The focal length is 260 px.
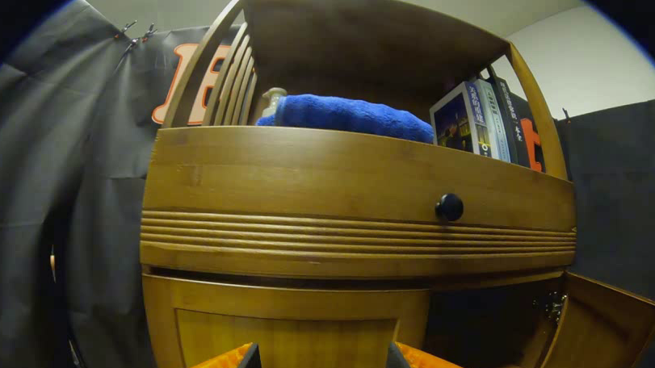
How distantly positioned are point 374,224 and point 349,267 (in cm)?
4.5

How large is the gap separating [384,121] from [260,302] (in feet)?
0.750

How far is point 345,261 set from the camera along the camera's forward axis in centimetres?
19.8

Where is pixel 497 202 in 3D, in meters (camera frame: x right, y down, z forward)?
(0.177, 0.014, 0.229)

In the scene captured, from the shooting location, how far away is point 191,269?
18.1cm

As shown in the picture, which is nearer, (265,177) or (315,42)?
(265,177)

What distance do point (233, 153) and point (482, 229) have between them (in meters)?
0.244

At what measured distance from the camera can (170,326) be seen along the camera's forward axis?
169mm

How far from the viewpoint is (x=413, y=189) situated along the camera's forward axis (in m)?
0.217

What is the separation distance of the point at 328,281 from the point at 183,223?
5.22 inches

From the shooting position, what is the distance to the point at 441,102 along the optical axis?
0.528m

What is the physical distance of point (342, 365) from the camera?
18.5 centimetres

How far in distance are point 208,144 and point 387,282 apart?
0.204 metres

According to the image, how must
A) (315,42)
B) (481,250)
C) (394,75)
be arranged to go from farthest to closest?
(394,75) > (315,42) > (481,250)

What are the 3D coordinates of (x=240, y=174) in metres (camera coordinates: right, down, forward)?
(-0.070, -0.010, 0.201)

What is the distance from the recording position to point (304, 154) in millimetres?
211

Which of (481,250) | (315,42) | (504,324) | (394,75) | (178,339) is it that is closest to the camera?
(178,339)

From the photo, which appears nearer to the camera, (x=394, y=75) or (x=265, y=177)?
(x=265, y=177)

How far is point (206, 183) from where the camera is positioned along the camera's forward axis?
19.5cm

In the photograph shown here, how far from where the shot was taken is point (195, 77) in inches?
10.62

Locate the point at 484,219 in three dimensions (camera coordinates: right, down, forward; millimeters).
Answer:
(157, 33, 223)

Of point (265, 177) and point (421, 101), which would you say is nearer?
point (265, 177)

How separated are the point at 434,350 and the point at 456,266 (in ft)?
1.018
